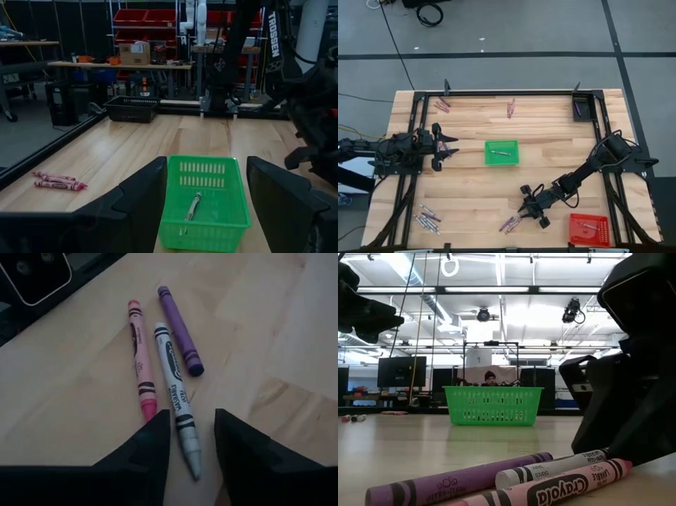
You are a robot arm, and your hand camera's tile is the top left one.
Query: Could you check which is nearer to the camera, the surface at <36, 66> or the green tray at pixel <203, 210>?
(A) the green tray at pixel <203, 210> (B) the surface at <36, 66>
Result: A
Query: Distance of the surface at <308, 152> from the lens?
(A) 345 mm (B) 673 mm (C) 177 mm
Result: A
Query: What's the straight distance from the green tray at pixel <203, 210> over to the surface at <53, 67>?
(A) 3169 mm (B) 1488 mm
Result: A
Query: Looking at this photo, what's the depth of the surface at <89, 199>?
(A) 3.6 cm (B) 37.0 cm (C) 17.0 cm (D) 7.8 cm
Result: B
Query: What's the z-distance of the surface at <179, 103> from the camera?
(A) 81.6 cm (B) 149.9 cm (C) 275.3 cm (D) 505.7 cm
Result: A
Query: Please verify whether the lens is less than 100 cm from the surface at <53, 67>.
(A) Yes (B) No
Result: B
